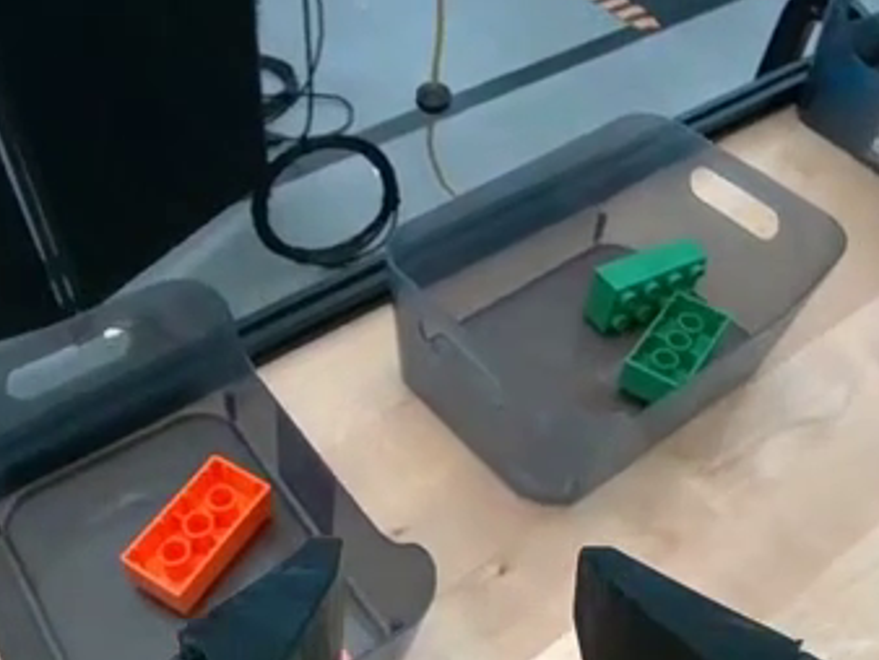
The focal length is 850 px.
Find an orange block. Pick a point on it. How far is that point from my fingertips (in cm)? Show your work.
Where the fingertips would meet: at (460, 599), depth ≈ 11.0 cm
Orange block: at (196, 526), depth ≈ 36.9 cm
Forward = object depth - fingertip depth = 36.9 - 11.0 = 25.9 cm
Right of the fingertips ≈ -9.1 cm
Down from the fingertips ≈ 1.3 cm
Straight-line distance = √(forward² + right² + down²) = √(25.9² + (-9.1)² + 1.3²) = 27.5 cm
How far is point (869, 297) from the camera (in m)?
0.498
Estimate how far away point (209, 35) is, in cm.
148.2
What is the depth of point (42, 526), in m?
0.396
